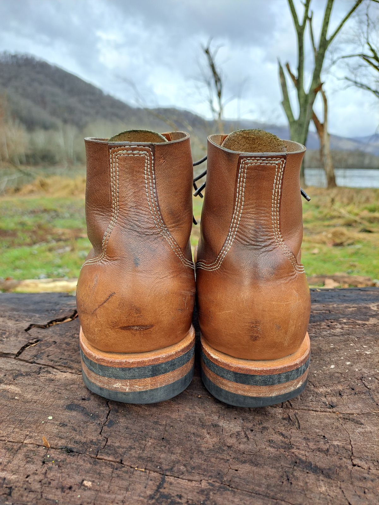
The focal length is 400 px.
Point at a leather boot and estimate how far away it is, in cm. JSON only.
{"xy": [252, 271], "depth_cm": 26.6}
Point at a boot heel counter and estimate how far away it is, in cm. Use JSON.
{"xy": [133, 307], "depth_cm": 26.2}
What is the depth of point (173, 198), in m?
0.277
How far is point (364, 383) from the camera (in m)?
0.304
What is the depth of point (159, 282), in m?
0.268
